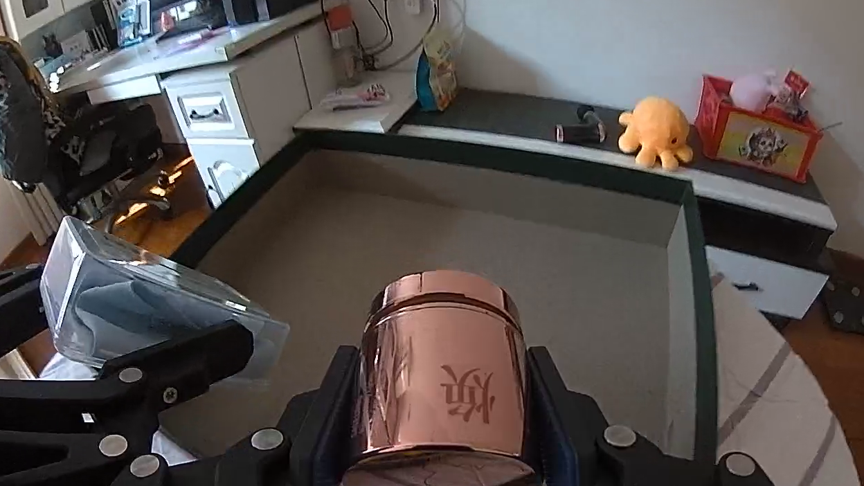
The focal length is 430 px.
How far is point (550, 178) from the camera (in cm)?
26.6
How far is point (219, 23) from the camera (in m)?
1.075
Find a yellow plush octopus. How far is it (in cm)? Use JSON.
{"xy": [656, 128], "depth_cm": 86.5}
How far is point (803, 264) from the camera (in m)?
0.798
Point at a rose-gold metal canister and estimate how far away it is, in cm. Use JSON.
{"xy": [437, 431], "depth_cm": 7.3}
